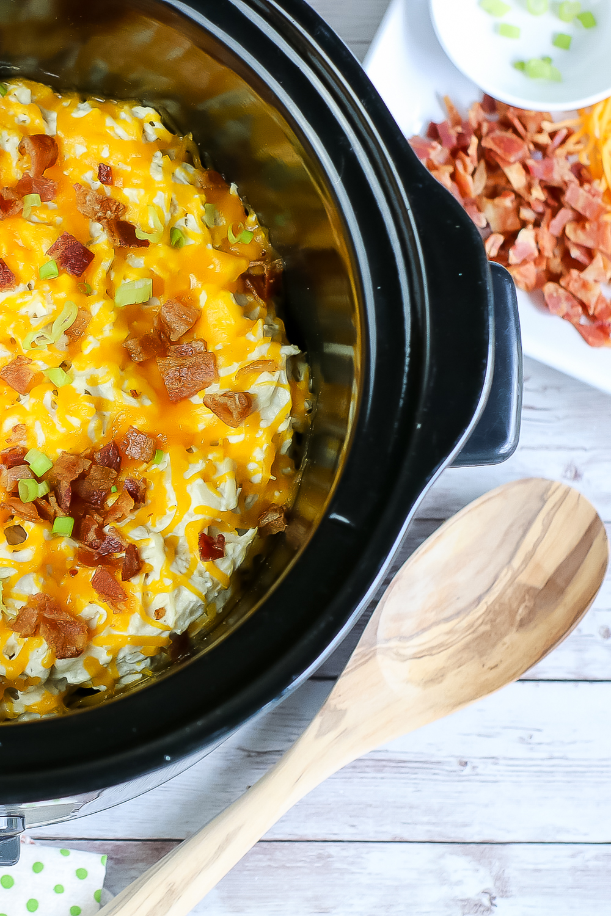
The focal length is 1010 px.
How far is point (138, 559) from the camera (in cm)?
42.6
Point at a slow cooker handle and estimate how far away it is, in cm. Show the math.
Pixel: (503, 385)
Opposite edges: (490, 463), (510, 275)
Size in pixels = sqrt((510 - 490)^2 + (463 - 275)^2) = 189 px
Actual size: about 8.4 cm
Depth = focal length * actual size / size in pixels = 1010 * 8.4 / 189 = 44.9 cm
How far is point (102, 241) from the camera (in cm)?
43.7
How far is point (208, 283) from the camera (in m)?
0.437
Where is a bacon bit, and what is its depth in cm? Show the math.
Pixel: (187, 369)
Opposite edges: (166, 390), (206, 350)
Size in pixels = sqrt((206 - 166)^2 + (390 - 350)^2) = 57 px
Actual size: about 2.4 cm
Depth = focal length * actual size / size in pixels = 1010 * 2.4 / 57 = 42.5 cm
